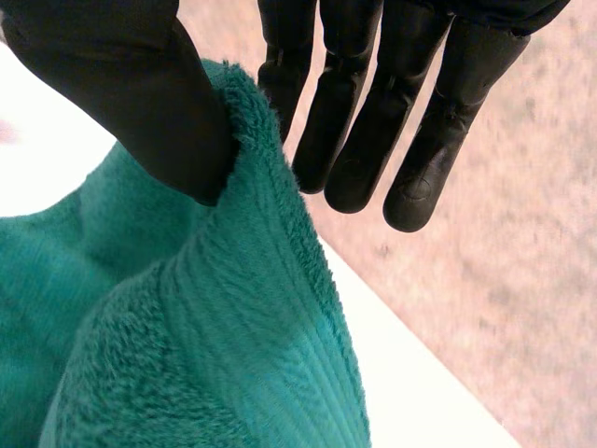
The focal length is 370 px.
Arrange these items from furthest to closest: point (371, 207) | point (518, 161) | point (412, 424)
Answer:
1. point (371, 207)
2. point (518, 161)
3. point (412, 424)

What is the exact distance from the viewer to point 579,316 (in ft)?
1.84

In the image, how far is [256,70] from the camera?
0.76 meters

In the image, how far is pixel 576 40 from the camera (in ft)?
1.75

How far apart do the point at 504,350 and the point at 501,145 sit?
1.117ft

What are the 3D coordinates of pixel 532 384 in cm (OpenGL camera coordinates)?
(38.9, -26.8, -59.8)

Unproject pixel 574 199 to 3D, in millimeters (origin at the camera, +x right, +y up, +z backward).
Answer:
(423, 33, -552)

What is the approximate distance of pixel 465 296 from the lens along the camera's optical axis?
0.63 m

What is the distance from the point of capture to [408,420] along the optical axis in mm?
447

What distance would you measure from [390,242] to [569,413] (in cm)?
38.6

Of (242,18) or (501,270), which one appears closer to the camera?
(501,270)

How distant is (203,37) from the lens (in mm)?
803

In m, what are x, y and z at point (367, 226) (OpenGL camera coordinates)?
(0.134, -0.010, -0.690)

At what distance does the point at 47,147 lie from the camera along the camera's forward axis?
389 millimetres

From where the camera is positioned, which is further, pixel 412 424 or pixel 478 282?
pixel 478 282

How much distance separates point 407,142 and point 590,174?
273mm

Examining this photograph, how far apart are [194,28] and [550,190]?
769 mm

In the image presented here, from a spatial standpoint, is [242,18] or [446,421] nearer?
[446,421]

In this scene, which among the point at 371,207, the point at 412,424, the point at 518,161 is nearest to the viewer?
the point at 412,424

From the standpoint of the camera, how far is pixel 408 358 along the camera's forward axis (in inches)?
22.79

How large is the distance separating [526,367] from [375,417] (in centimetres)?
34.9

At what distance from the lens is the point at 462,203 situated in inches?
24.30

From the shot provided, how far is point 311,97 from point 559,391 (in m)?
0.66
